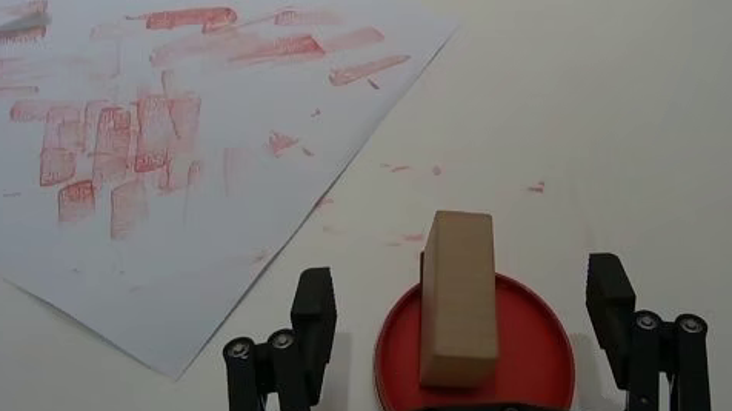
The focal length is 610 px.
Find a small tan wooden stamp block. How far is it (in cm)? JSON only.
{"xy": [459, 296], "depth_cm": 17.5}
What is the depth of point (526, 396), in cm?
18.9
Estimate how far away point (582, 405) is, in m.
0.199
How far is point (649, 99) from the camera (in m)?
0.309
